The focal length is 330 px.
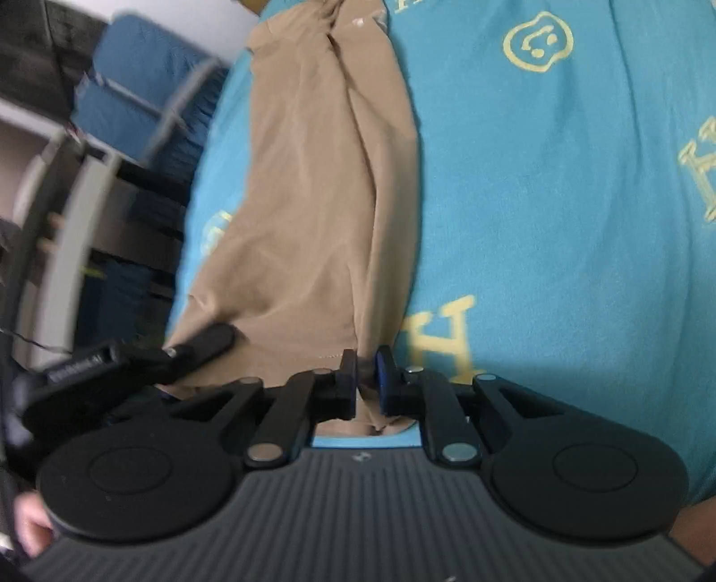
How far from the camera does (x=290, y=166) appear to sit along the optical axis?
282mm

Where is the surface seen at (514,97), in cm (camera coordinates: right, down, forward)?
(10.2, -11.9, 18.5)

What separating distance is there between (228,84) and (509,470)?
0.801 meters

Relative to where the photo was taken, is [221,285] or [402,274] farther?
[221,285]

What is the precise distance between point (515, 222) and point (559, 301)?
4.9 centimetres

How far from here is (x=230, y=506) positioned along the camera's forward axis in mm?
41

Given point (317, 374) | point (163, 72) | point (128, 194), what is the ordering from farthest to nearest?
point (128, 194)
point (163, 72)
point (317, 374)

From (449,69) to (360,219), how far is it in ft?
0.487

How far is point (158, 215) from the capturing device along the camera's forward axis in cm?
133.3

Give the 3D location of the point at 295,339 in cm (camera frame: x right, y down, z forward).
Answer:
(-3.8, 3.7, 18.3)

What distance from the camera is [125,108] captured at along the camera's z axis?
3.676 ft

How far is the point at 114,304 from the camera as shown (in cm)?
102.7

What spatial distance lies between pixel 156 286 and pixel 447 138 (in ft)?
5.388

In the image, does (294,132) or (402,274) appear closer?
(402,274)

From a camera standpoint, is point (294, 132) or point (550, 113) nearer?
point (550, 113)

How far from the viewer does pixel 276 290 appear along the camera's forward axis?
0.234 meters

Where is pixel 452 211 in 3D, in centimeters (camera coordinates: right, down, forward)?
(5.3, -3.7, 19.0)

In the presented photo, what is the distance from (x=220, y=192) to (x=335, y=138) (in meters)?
0.258

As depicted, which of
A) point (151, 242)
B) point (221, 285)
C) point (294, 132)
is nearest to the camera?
point (221, 285)

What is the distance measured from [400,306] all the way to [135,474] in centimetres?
15.8

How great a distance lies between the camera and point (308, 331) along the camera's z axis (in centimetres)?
18.2

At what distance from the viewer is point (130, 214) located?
128.6 centimetres

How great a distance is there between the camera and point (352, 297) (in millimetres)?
183
